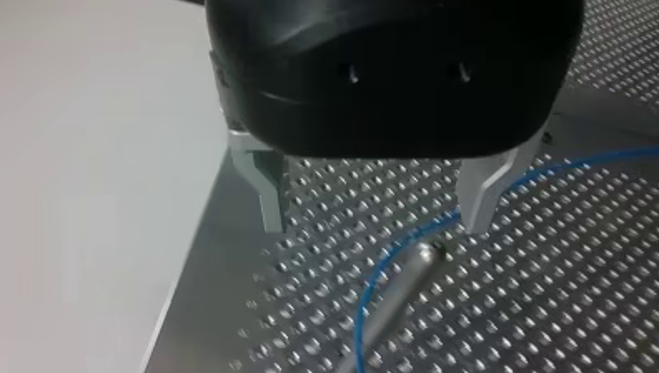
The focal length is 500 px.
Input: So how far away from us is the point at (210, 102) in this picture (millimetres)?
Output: 466 millimetres
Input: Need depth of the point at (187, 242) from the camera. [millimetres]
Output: 365 millimetres
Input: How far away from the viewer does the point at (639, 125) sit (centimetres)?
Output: 53.9 centimetres
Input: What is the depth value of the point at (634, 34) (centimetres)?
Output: 67.0 centimetres
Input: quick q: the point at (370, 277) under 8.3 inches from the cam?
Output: No
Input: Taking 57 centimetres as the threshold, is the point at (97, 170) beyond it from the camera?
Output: No
